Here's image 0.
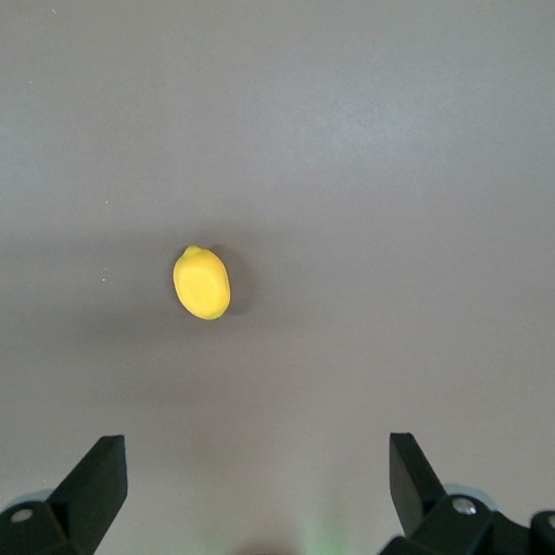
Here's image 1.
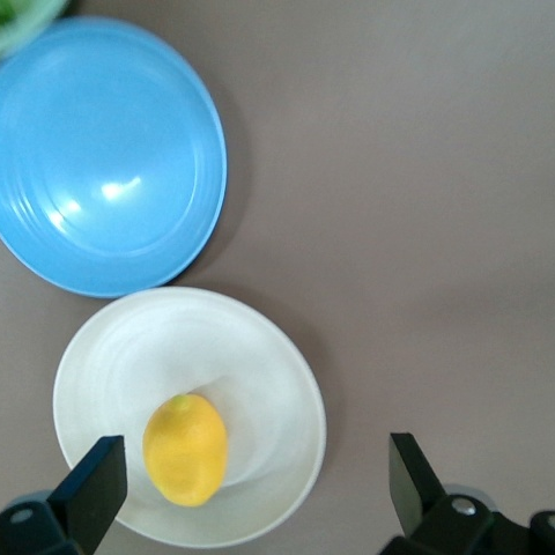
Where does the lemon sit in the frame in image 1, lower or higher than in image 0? lower
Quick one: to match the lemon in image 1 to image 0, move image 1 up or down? up
